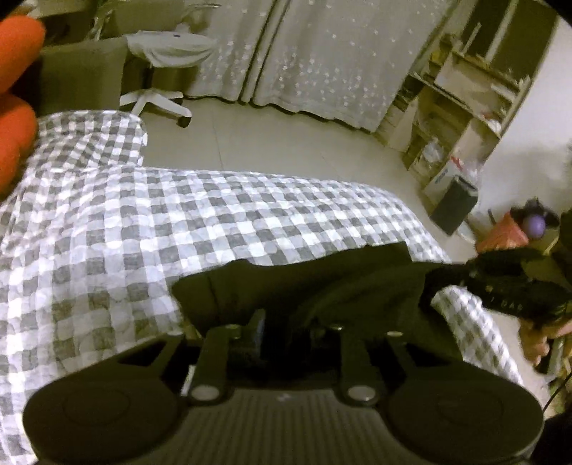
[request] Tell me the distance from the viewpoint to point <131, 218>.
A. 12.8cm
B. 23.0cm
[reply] B.
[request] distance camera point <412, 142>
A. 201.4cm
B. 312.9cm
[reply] A.
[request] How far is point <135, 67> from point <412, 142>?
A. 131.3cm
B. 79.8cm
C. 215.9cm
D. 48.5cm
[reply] C.
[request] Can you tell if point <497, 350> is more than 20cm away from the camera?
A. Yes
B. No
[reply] A.
